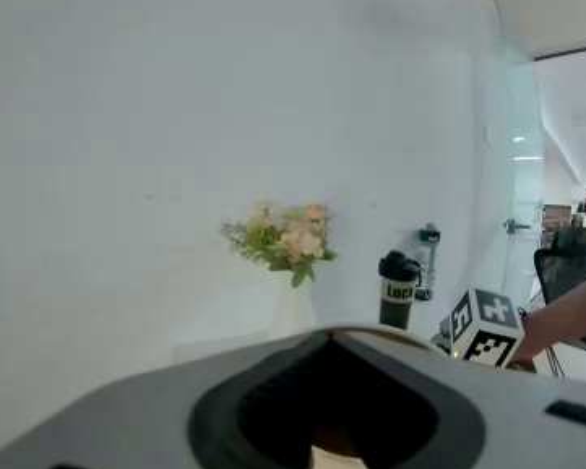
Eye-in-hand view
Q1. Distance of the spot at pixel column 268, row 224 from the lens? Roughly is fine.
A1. 39cm

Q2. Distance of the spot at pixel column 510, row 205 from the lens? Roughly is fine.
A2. 104cm

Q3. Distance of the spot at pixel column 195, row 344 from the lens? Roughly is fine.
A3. 51cm

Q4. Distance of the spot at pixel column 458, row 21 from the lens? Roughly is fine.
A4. 70cm

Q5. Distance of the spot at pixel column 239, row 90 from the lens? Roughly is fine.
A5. 46cm

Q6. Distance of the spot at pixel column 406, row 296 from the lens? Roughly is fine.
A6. 49cm

